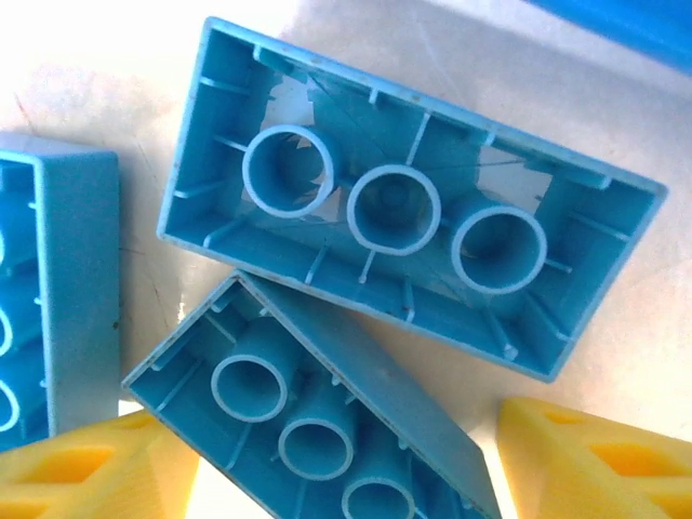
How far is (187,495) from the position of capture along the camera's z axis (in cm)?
8.7

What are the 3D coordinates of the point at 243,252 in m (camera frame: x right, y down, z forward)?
(-0.015, -0.001, 0.067)

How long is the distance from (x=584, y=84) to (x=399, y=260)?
43 mm

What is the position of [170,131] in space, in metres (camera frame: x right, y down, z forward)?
(-0.033, -0.025, 0.082)

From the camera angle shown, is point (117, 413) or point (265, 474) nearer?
point (265, 474)

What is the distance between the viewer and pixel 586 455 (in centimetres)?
6.5

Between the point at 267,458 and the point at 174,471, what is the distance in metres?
0.02

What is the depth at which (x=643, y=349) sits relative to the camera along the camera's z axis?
8.4 cm

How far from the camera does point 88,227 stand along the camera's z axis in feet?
0.25

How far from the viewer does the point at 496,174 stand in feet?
0.25

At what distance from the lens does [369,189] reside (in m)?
0.08

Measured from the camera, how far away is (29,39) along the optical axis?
0.260ft

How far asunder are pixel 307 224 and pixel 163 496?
56 millimetres

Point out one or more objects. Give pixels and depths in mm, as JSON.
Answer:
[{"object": "upturned light blue brick", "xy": [314, 416], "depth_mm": 71}]

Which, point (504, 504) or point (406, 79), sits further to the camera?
point (504, 504)

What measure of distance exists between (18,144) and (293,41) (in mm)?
50

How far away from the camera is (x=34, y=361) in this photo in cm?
7.9
